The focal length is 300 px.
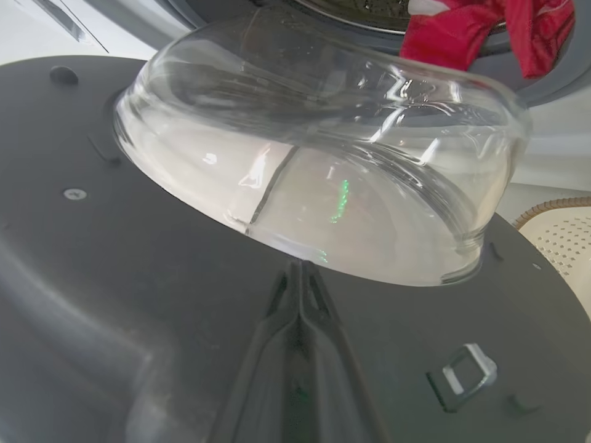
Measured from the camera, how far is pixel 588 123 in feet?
0.765

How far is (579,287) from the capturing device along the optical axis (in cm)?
41.5

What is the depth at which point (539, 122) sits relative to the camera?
0.870 ft

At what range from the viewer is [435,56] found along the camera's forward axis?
1.000 ft

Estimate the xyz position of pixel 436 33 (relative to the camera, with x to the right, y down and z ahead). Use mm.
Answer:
(140, -186, 295)

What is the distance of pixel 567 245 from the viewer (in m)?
0.399

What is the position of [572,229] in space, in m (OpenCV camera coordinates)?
(0.354, 0.011, 0.381)

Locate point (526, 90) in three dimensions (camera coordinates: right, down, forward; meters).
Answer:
(0.177, -0.100, 0.228)

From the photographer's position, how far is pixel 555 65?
0.642 ft

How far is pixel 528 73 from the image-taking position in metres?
0.214

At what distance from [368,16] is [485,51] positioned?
0.141 metres

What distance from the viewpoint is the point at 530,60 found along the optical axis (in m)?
0.207

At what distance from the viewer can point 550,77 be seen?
198 mm
